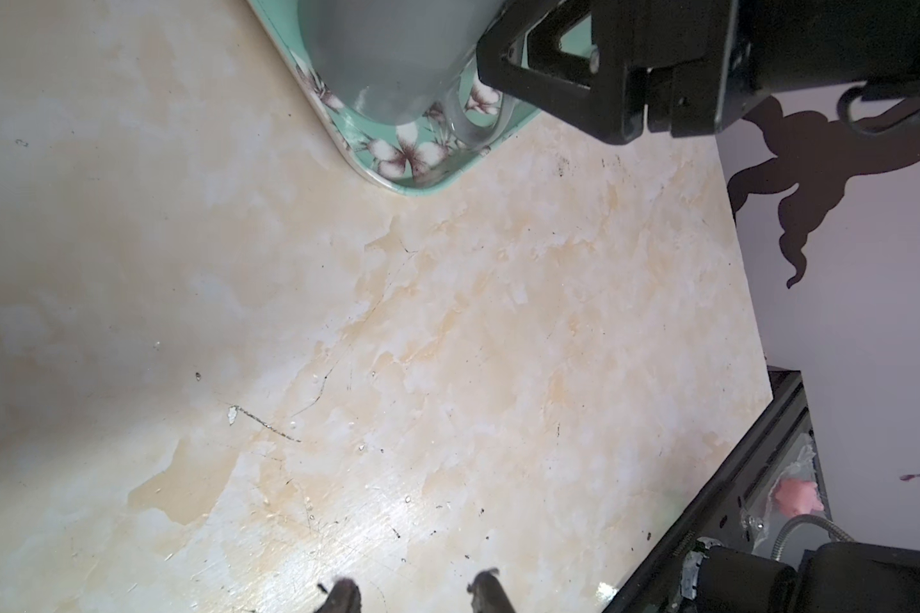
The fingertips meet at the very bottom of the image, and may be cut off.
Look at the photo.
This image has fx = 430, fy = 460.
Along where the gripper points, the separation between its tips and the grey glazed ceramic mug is 0.16m.
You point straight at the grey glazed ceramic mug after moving 0.01m to the left and 0.12m up.
